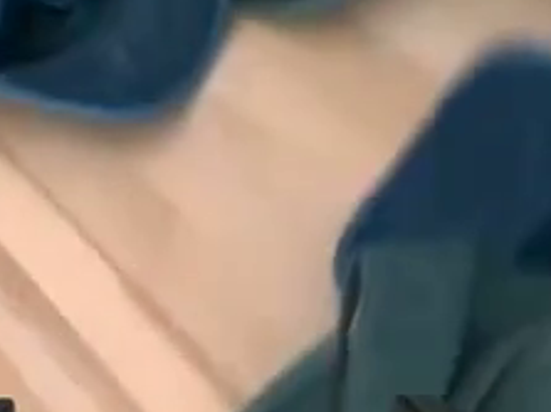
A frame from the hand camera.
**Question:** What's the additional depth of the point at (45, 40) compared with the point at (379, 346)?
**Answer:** 15.0 centimeters

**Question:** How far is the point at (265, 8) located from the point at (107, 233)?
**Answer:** 15.7 centimeters

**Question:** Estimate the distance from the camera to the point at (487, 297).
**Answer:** 35.1 centimeters

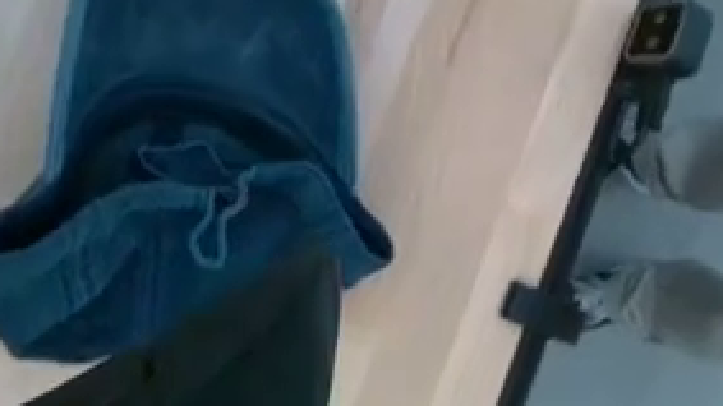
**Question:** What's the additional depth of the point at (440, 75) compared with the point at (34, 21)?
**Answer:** 7.3 centimeters

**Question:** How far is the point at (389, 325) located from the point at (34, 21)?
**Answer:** 25.0 centimeters

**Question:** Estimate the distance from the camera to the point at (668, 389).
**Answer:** 164.9 centimeters

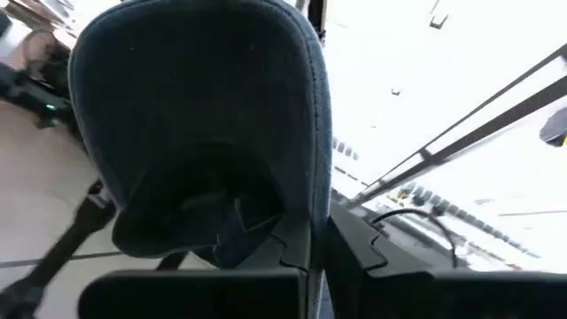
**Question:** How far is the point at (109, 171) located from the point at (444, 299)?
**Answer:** 15.9 centimeters

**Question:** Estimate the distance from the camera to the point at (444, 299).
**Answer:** 3.5 centimeters

